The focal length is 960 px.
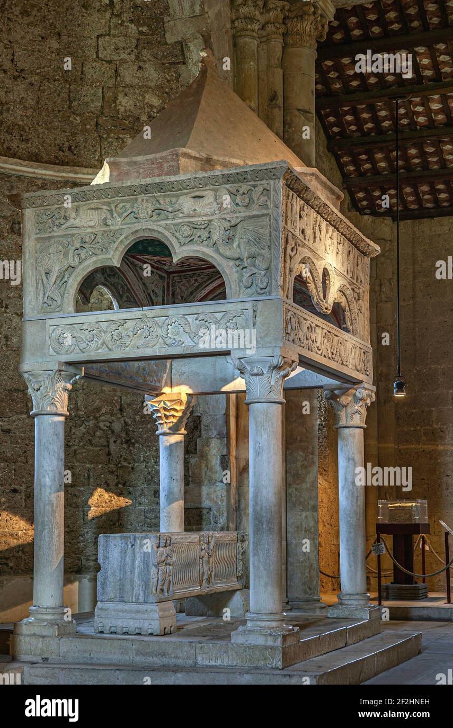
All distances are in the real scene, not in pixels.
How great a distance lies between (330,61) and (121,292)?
634cm

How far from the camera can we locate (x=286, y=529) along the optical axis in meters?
10.5

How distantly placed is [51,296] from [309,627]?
3.26 meters

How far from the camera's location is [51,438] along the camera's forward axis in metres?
7.16

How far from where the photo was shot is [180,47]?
11673 millimetres

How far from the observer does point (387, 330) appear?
16139mm

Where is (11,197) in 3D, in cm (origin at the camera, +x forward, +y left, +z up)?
(745, 167, 130)

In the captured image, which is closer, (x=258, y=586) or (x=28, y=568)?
(x=258, y=586)

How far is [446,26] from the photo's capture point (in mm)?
12546

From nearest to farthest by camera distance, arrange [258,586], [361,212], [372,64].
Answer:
[258,586], [372,64], [361,212]

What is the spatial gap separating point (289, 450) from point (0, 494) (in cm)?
321

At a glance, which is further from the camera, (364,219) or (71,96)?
(364,219)

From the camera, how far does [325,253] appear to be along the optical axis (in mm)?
7687

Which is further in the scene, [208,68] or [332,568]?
[332,568]

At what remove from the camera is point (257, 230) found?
6.73 meters

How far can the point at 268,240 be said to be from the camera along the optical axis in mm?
6703

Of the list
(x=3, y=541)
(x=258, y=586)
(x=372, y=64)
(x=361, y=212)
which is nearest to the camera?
(x=258, y=586)

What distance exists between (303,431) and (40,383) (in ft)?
13.6

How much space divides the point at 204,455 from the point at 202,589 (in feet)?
8.87

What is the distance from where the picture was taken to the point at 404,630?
31.6ft

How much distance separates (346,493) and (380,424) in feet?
24.9

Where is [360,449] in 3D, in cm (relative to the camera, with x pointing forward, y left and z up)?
(861, -121, -77)

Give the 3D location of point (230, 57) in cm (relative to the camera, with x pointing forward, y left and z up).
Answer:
(1065, -4, 341)
